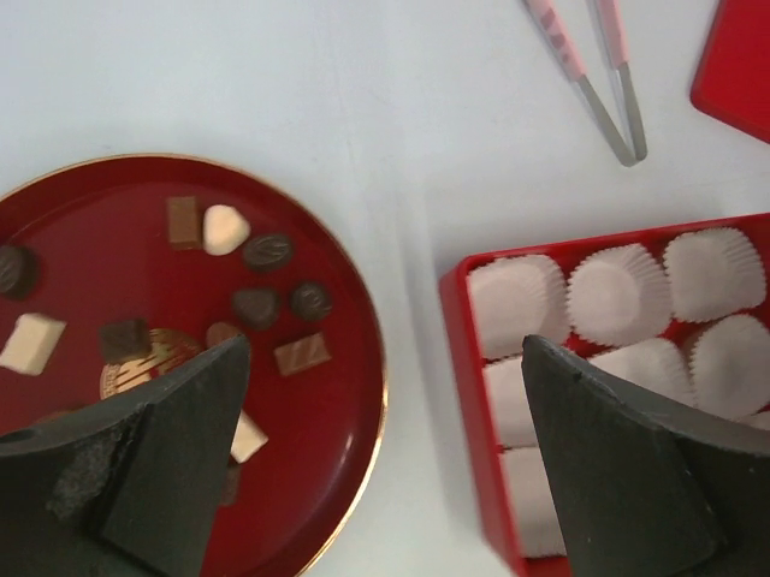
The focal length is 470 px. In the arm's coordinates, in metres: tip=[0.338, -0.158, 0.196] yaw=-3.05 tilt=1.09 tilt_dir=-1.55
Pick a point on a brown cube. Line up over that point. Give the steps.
Brown cube: pixel (185, 233)
Going straight down, the gripper lands at: (355, 369)
Offset right in the picture ≈ -0.114 m
Offset up in the picture ≈ 0.089 m
Picture right, in the arm's axes = (cos(yaw), sin(yaw)) = (cos(-3.05), sin(-3.05)) = (-0.996, -0.091)
Picture up, in the arm's axes = (-sin(yaw), cos(yaw)) = (0.091, -0.996)
Move = offset right × picture right + offset up × picture up = -0.114 × (-0.996, -0.091) + 0.089 × (0.091, -0.996) = (0.122, -0.078) m
Goal = tip + move = (0.338, -0.158) + (0.122, -0.078) = (0.460, -0.236) m
Length of the move = √(0.122² + (-0.078)²) = 0.145 m
Already lined up (within 0.02 m)? 0.145 ≥ 0.02, so no
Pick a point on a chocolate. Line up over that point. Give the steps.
Chocolate: pixel (268, 251)
Going straight down, the gripper lands at: (355, 369)
Offset right in the picture ≈ -0.059 m
Offset up in the picture ≈ 0.078 m
Picture right, in the arm's axes = (cos(yaw), sin(yaw)) = (cos(-3.05), sin(-3.05)) = (-0.996, -0.091)
Picture up, in the arm's axes = (-sin(yaw), cos(yaw)) = (0.091, -0.996)
Move = offset right × picture right + offset up × picture up = -0.059 × (-0.996, -0.091) + 0.078 × (0.091, -0.996) = (0.066, -0.072) m
Goal = tip + move = (0.338, -0.158) + (0.066, -0.072) = (0.404, -0.230) m
Length of the move = √(0.066² + (-0.072)²) = 0.098 m
Already lined up (within 0.02 m)? 0.098 ≥ 0.02, so no
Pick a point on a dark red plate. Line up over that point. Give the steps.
Dark red plate: pixel (92, 216)
Going straight down, the gripper lands at: (355, 369)
Offset right in the picture ≈ -0.182 m
Offset up in the picture ≈ 0.103 m
Picture right, in the arm's axes = (cos(yaw), sin(yaw)) = (cos(-3.05), sin(-3.05)) = (-0.996, -0.091)
Picture up, in the arm's axes = (-sin(yaw), cos(yaw)) = (0.091, -0.996)
Move = offset right × picture right + offset up × picture up = -0.182 × (-0.996, -0.091) + 0.103 × (0.091, -0.996) = (0.191, -0.086) m
Goal = tip + move = (0.338, -0.158) + (0.191, -0.086) = (0.529, -0.244) m
Length of the move = √(0.191² + (-0.086)²) = 0.209 m
Already lined up (within 0.02 m)? 0.209 ≥ 0.02, so no
